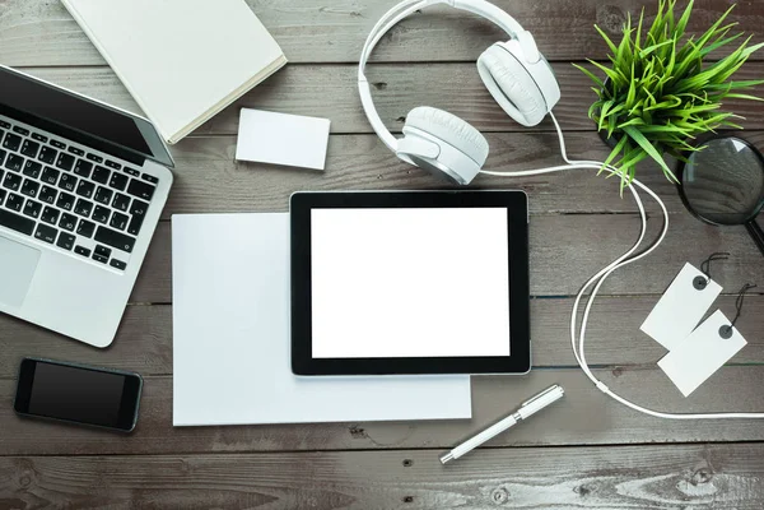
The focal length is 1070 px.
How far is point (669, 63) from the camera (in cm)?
98.4
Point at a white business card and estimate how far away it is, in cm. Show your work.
Pixel: (282, 139)
Endpoints: (238, 133), (327, 144)
Size in pixels = √((327 - 238)² + (144 - 133)²) = 90 px
Actual size ≈ 9.1 cm
Distance from the camera = focal length · actual size / size in pixels = 1070 · 9.1 / 90 = 108.2 cm
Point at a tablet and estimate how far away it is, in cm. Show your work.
Pixel: (410, 283)
Endpoints: (293, 281), (527, 283)
Size in pixels = √((527 - 293)² + (283 - 281)²) = 234 px
Actual size ≈ 23.5 cm
Distance from the camera = focal length · actual size / size in pixels = 1070 · 23.5 / 234 = 107.5 cm
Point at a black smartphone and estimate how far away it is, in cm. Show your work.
Pixel: (78, 394)
Endpoints: (18, 384), (138, 403)
Size in pixels = √((138 - 18)² + (403 - 384)²) = 121 px
Actual size ≈ 12.2 cm
Distance from the camera = focal length · actual size / size in pixels = 1070 · 12.2 / 121 = 107.9 cm
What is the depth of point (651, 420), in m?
1.102
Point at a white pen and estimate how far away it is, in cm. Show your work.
Pixel: (506, 422)
Endpoints: (441, 462), (562, 388)
Size in pixels = √((562 - 441)² + (462 - 388)²) = 142 px
Actual size ≈ 14.4 cm
Distance from the camera = focal length · actual size / size in pixels = 1070 · 14.4 / 142 = 108.5 cm
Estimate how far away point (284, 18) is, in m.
1.090
